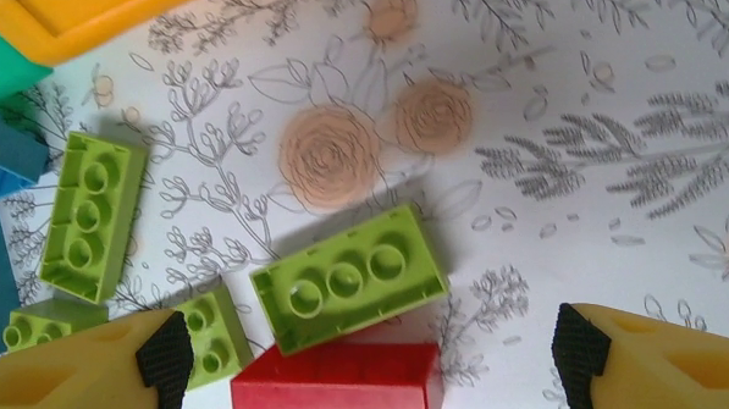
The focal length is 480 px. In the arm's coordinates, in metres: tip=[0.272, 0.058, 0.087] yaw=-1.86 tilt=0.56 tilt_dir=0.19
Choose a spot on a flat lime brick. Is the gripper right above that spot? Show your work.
Flat lime brick: pixel (348, 294)
Going straight down, the gripper lands at: (427, 265)
Error right in the picture ≈ -0.027 m
Error up in the picture ≈ -0.011 m
Picture right, in the arm's axes = (cos(yaw), sin(yaw)) = (cos(-1.86), sin(-1.86)) = (-0.285, -0.958)
Picture up, in the arm's axes = (-sin(yaw), cos(yaw)) = (0.958, -0.285)
Move = error right * picture right + error up * picture up = -0.027 * (-0.285, -0.958) + (-0.011) * (0.958, -0.285) = (-0.003, 0.029) m
Target = tip + move = (0.272, 0.058) + (-0.003, 0.029) = (0.269, 0.087) m
Distance to move = sqrt((-0.003)^2 + 0.029^2) = 0.029 m
Lined up (within 0.02 m)? 0.029 >= 0.02, so no
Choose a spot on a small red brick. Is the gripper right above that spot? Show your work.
Small red brick: pixel (338, 392)
Going straight down, the gripper lands at: (427, 265)
Error right in the picture ≈ -0.024 m
Error up in the picture ≈ -0.034 m
Picture right, in the arm's axes = (cos(yaw), sin(yaw)) = (cos(-1.86), sin(-1.86)) = (-0.285, -0.958)
Picture up, in the arm's axes = (-sin(yaw), cos(yaw)) = (0.958, -0.285)
Move = error right * picture right + error up * picture up = -0.024 * (-0.285, -0.958) + (-0.034) * (0.958, -0.285) = (-0.026, 0.033) m
Target = tip + move = (0.272, 0.058) + (-0.026, 0.033) = (0.246, 0.091) m
Distance to move = sqrt((-0.026)^2 + 0.033^2) = 0.042 m
Lined up (within 0.02 m)? 0.042 >= 0.02, so no
